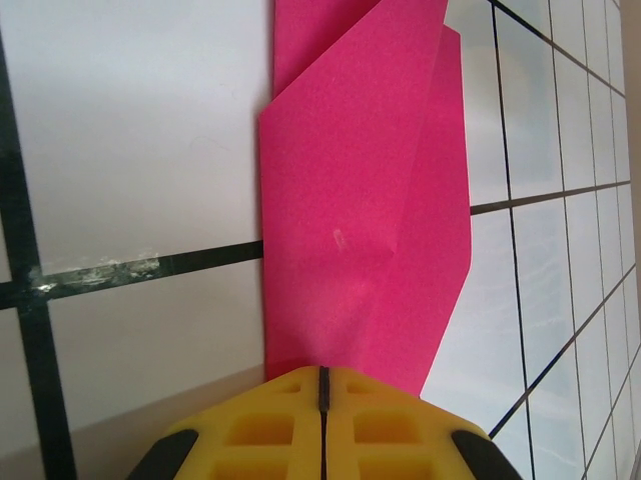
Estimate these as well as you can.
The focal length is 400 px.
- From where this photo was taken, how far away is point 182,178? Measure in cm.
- ~7.9 centimetres
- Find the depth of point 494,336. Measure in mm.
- ~180 millimetres
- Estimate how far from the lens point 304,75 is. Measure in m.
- ~0.094 metres
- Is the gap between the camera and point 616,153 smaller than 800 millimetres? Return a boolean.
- true
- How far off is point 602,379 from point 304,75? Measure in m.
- ~0.372 metres
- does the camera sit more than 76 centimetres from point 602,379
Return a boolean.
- false
